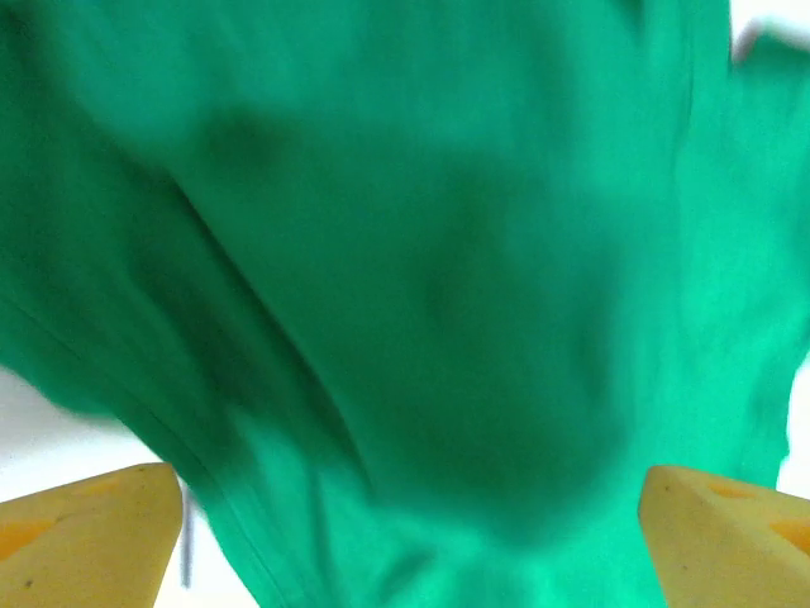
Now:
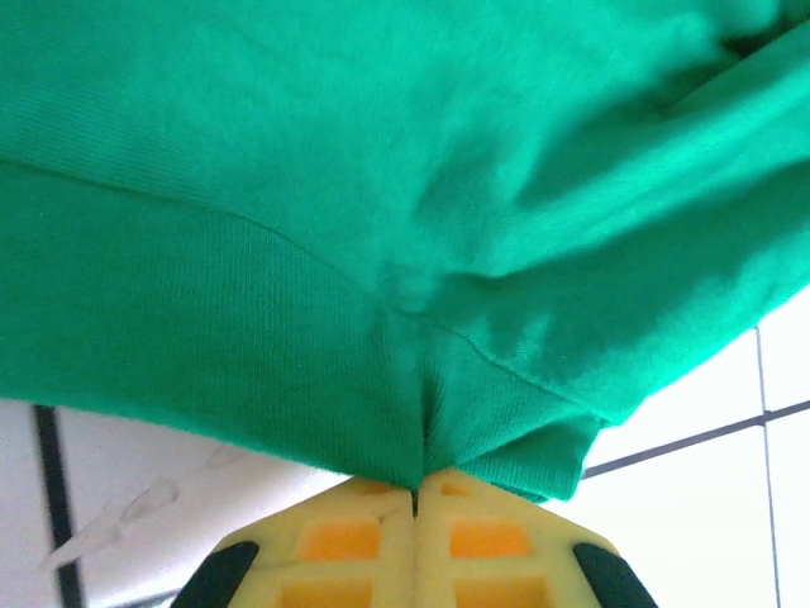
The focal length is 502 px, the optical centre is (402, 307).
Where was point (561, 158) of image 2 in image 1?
[583, 332]
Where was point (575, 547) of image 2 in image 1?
on the gripper
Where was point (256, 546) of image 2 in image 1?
on the gripper
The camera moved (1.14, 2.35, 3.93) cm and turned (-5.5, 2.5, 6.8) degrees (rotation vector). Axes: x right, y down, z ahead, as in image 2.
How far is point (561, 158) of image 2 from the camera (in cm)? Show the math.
Match in image 1: (583, 332)
Lens distortion: small
With the camera's turn undone = (583, 332) rotated by (5.5, -2.5, -6.8) degrees = (558, 264)
Parallax in y = 264 - 158 = 106 px
Pixels from centre = 264 - 307 = -43 px
Depth = (focal length * move down - pixels from centre * move ahead) / parallax = (502 * 2.35 - (-43) * 3.93) / 106 = (1179.7 - (-168.99)) / 106 = 1348.69 / 106 = 12.7 cm
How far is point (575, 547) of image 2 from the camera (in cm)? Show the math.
Match in image 1: it moves with the camera, so can't triangulate
Estimated depth: about 6.3 cm
